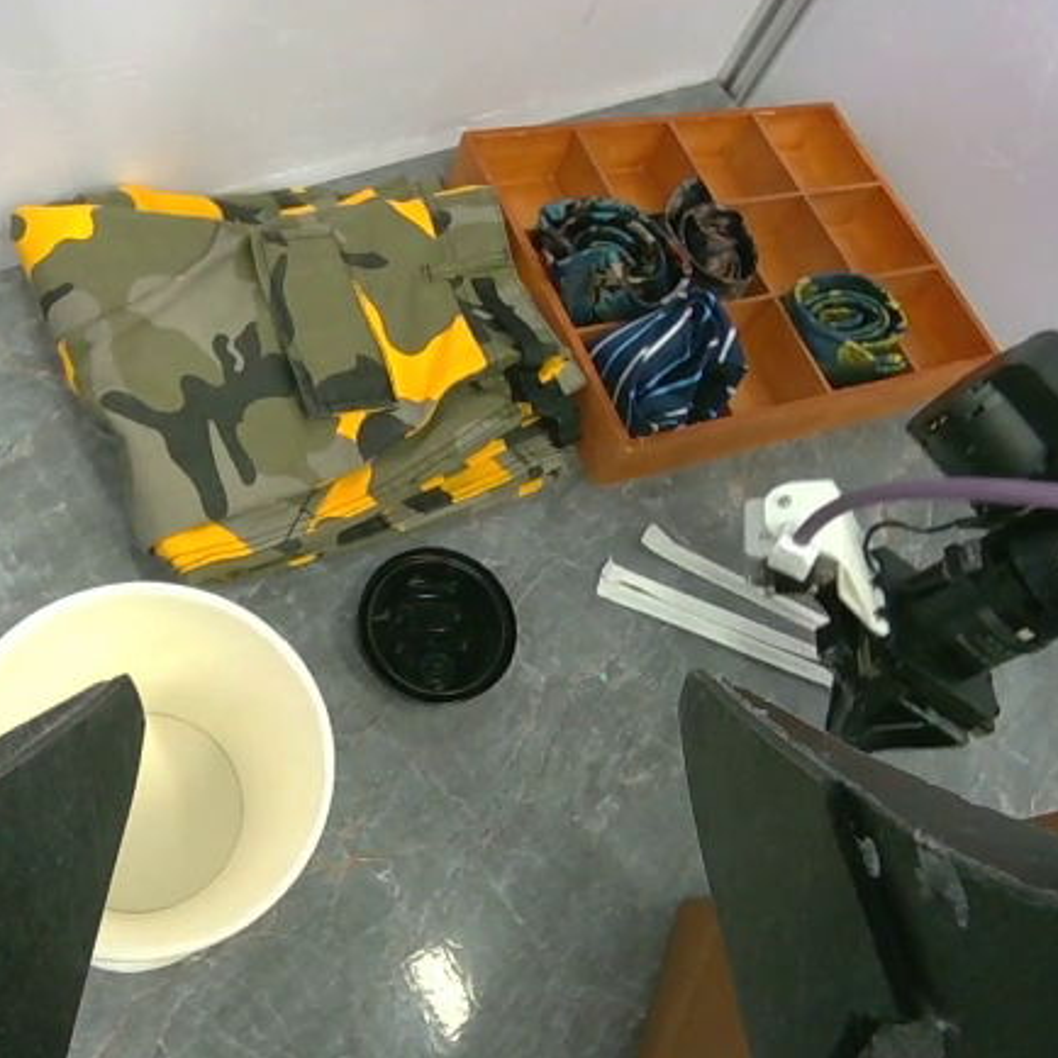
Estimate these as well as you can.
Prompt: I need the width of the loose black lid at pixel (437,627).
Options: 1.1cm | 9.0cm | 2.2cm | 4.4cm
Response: 9.0cm

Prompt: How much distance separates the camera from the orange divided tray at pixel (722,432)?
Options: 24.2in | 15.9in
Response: 24.2in

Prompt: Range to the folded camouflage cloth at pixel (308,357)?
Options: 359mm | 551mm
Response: 551mm

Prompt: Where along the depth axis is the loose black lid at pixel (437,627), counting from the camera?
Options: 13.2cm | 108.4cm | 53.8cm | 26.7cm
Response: 53.8cm

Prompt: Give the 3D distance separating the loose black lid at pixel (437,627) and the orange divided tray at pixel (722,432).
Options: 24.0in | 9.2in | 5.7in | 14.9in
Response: 9.2in

